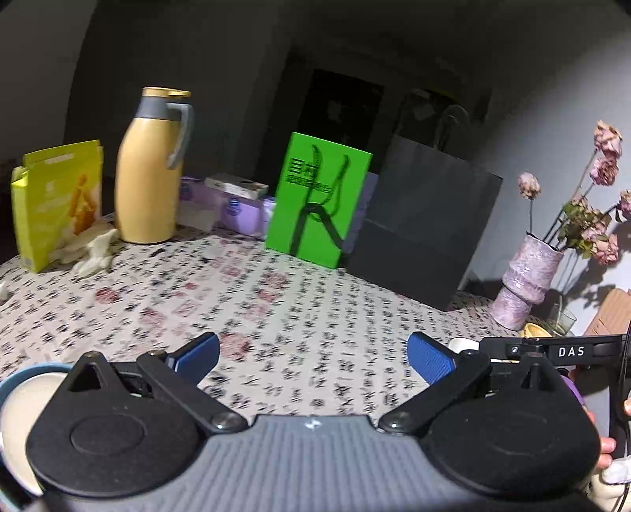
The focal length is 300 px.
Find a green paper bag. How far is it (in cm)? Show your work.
Position in the image: (323, 175)
Opposite edges: (296, 256), (332, 142)
Size in pixels = √((332 - 296)² + (256 - 142)²) = 120 px
True size ≈ 26.8 cm
Distance from the camera = focal length · true size / size in pixels = 300 · 26.8 / 120 = 67.0 cm
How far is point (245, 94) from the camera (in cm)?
246.5
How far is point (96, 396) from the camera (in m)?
0.055
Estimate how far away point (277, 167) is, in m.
3.867
